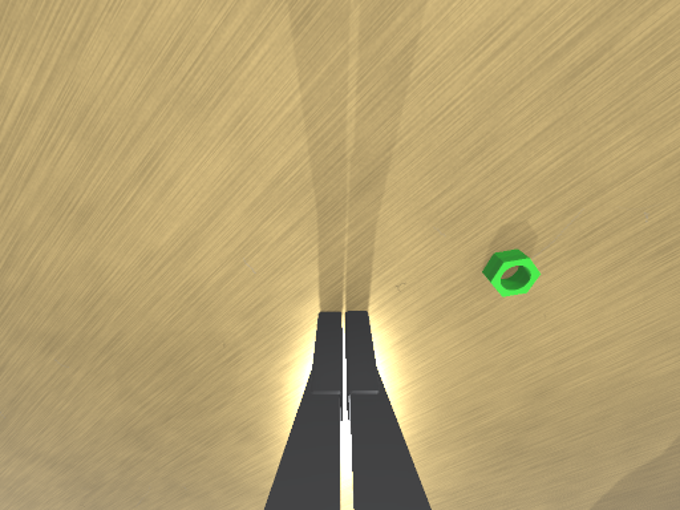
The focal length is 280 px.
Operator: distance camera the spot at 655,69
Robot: About 68 millimeters.
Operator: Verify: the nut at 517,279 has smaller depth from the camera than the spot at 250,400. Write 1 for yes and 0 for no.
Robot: 1
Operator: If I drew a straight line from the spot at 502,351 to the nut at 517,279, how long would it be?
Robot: About 35 millimeters.
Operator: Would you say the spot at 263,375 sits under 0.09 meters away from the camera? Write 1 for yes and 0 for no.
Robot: 0
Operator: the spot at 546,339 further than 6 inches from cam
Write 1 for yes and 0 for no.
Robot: 0
